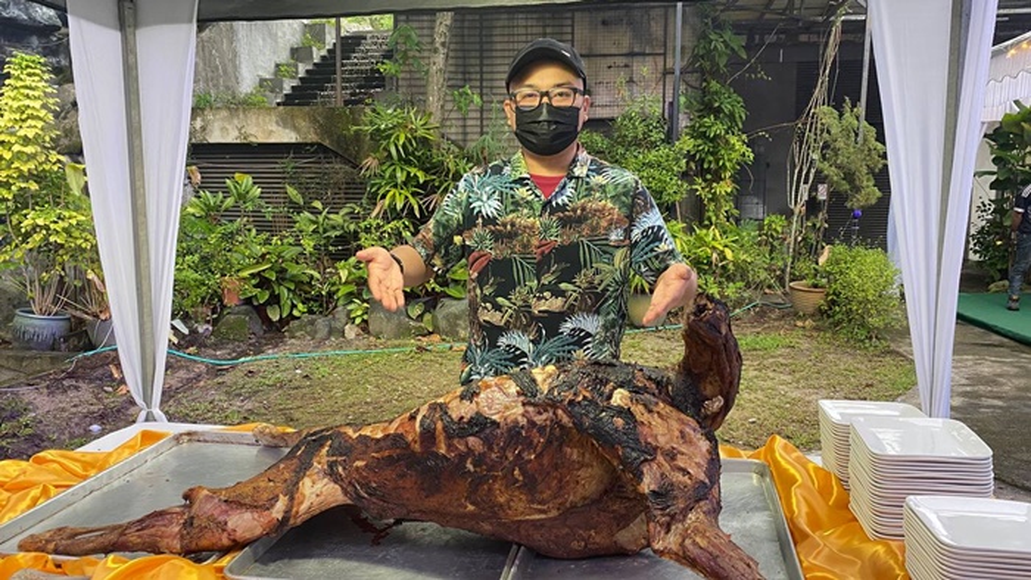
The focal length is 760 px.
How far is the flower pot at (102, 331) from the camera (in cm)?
652.7
